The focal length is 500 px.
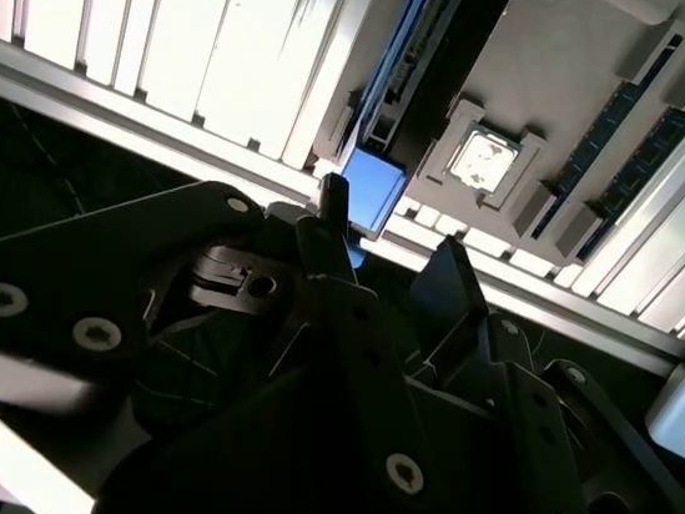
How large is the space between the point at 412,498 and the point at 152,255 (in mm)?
56

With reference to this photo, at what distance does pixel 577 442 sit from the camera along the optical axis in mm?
103

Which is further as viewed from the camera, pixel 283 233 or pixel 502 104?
pixel 502 104

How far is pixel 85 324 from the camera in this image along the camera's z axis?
6.7 centimetres

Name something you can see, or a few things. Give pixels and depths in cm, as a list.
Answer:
- disk (372, 192): 17.9 cm

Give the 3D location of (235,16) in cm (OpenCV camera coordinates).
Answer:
(-6.5, -14.4, 29.9)

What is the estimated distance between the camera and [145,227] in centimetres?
8.9

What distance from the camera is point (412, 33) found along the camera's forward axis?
16.2 cm

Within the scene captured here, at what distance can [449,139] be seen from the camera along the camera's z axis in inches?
12.22

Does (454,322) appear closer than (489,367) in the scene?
No

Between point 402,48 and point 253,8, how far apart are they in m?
0.166

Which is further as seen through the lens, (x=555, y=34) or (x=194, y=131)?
(x=194, y=131)

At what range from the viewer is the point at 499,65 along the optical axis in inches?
11.65

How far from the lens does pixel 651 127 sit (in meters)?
0.308

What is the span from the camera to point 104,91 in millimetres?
324

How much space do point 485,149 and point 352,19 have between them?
113 millimetres

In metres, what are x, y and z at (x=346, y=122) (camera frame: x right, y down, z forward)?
(0.002, -0.082, 0.306)

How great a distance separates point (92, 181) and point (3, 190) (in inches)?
9.52
